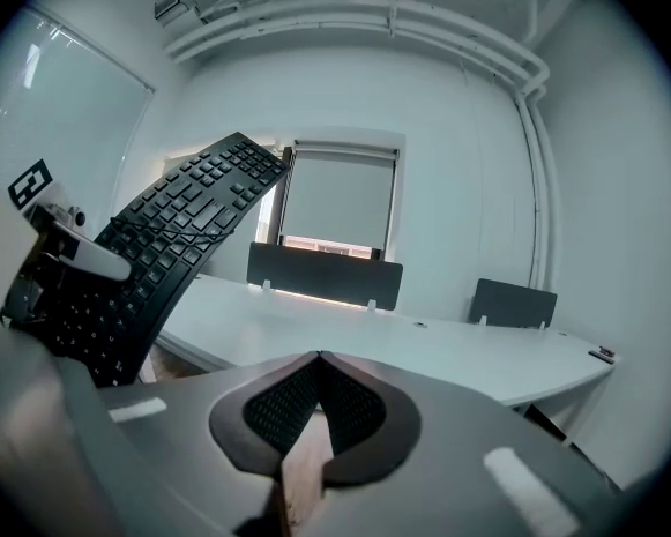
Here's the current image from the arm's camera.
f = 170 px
Let me know whether the spot at (263, 314) is farther from the camera than 0.2m. Write 1 for yes and 0 for no. Answer: 1
does the spot at (173, 253) sit further than 0.3m away from the lens
Write 1 for yes and 0 for no. Answer: 0
How much distance separates the camera from the spot at (297, 116), in m? Round it. Digits only. Answer: 0.73
Which lies at the greater depth: the spot at (239, 347) or the spot at (335, 308)? Answer: spot at (335, 308)
How far away does the spot at (378, 109) sit from the point where this was shot, in m? Round it. Digits only. Answer: 0.73
